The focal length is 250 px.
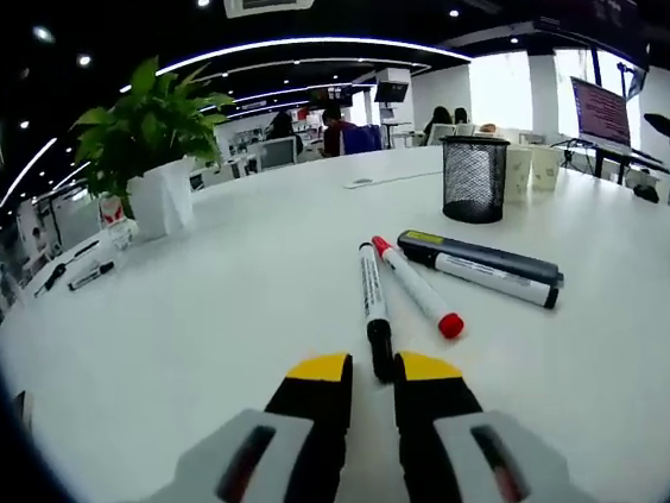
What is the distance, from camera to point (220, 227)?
0.379 metres

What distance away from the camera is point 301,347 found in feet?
0.473

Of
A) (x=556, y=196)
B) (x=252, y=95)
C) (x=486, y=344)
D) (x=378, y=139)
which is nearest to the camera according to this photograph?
(x=486, y=344)

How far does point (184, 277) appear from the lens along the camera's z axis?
0.245 meters

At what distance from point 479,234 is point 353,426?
0.225m

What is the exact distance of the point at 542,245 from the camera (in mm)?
192

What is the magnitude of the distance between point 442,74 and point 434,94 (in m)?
0.606

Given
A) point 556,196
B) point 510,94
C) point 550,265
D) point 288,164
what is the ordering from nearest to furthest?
point 550,265, point 556,196, point 288,164, point 510,94

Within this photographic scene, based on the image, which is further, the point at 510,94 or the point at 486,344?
the point at 510,94

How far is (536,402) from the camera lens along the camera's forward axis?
0.075m

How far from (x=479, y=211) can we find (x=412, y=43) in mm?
5017

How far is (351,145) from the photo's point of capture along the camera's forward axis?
226.0 cm

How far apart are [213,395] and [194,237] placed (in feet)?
1.013

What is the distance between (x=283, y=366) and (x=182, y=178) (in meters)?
0.432

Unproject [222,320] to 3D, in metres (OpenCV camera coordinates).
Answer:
(-0.088, 0.053, 0.175)

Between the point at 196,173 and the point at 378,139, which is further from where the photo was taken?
the point at 196,173

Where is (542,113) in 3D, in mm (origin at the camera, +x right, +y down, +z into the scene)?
(3643, -2515, 2811)

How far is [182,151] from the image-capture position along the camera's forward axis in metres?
0.371

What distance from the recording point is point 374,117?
5.022 meters

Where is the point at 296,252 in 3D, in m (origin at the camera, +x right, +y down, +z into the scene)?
(-0.040, 0.001, 0.258)

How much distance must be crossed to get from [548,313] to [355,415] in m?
0.140

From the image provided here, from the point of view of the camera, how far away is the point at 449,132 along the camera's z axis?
2637 millimetres

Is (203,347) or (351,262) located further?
(351,262)
